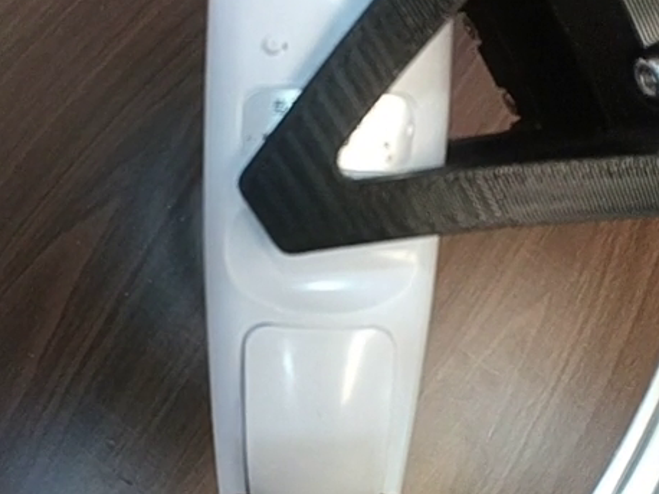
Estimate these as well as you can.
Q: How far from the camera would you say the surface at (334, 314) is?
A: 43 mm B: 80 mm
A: B: 80 mm
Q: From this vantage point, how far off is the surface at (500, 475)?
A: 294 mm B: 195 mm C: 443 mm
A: B: 195 mm
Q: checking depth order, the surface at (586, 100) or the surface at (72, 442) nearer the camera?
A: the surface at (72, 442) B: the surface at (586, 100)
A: B: the surface at (586, 100)
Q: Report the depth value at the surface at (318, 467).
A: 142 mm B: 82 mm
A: B: 82 mm
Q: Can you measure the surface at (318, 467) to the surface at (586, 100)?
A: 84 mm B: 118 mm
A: A: 84 mm
